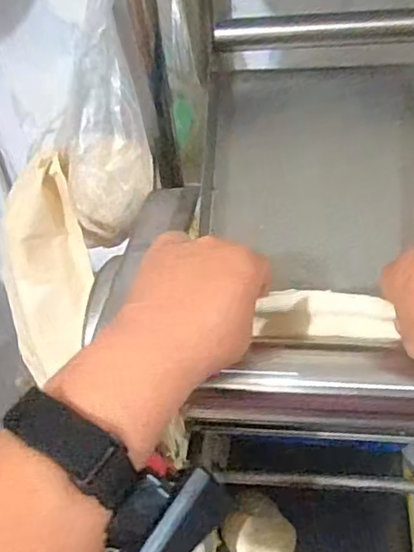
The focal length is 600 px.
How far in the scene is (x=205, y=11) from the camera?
708mm

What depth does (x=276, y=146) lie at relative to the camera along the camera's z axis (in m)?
0.510

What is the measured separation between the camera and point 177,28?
656 mm

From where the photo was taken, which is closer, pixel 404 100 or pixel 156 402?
pixel 156 402

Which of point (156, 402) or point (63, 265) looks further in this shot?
point (63, 265)

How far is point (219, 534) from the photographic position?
0.606m

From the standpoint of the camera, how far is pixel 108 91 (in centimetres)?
46.0

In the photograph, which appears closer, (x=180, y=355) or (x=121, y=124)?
(x=180, y=355)

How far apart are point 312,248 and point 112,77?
0.197m

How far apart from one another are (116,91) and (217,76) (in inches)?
3.81

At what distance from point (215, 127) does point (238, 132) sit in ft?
0.064

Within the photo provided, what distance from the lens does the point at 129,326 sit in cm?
30.6

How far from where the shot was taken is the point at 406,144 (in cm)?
47.8

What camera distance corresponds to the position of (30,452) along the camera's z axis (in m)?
0.254

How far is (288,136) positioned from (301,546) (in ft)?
1.339

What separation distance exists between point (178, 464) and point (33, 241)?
28.2 centimetres

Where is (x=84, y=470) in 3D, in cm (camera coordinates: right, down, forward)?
(-5.3, 8.5, 25.5)

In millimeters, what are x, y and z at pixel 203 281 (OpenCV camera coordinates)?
(-2, 4, 329)

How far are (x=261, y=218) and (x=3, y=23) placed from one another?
1.743 ft

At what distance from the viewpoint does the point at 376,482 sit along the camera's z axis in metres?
0.389

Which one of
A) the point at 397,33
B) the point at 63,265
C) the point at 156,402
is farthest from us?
the point at 63,265

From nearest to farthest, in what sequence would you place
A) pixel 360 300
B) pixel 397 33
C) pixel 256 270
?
pixel 256 270, pixel 360 300, pixel 397 33

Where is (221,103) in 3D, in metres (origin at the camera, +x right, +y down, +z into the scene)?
(0.013, -0.144, 0.515)
